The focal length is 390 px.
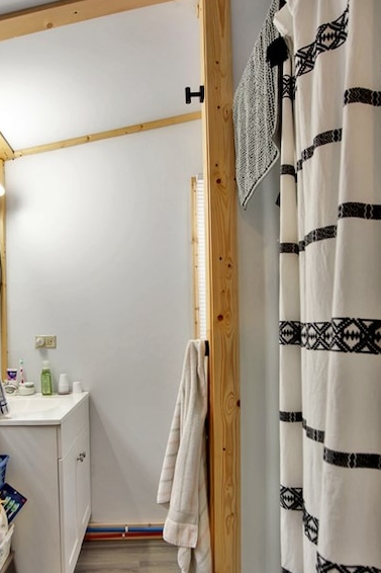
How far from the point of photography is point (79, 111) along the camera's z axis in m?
2.19

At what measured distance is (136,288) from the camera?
2.41 metres

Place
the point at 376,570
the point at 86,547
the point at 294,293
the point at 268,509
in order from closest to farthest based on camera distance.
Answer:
the point at 376,570 < the point at 294,293 < the point at 268,509 < the point at 86,547

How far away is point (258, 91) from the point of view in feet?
4.08

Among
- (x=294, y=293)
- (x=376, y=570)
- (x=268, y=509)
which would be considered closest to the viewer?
(x=376, y=570)

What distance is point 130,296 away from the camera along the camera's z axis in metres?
2.40

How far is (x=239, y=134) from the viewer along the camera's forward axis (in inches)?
56.0

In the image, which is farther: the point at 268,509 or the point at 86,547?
the point at 86,547

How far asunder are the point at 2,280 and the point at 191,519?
5.76 feet

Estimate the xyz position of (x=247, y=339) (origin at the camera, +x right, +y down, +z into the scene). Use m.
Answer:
(0.20, 0.20, 1.43)

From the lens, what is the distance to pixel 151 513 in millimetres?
2246

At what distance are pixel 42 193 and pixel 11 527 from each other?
1.86m

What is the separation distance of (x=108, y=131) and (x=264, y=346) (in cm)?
174

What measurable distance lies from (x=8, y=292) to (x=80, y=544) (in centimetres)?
151

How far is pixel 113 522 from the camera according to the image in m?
2.20

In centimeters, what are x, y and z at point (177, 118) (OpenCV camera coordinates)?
(-10, -101, 256)

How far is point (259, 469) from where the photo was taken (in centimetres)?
138

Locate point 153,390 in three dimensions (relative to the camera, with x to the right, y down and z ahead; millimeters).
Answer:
(-240, 654, 2351)

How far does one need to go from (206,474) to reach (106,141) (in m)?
2.01

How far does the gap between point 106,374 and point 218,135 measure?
149cm

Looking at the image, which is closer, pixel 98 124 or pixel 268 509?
pixel 268 509

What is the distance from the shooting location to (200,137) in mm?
2595

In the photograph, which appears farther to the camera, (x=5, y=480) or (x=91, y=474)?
(x=91, y=474)
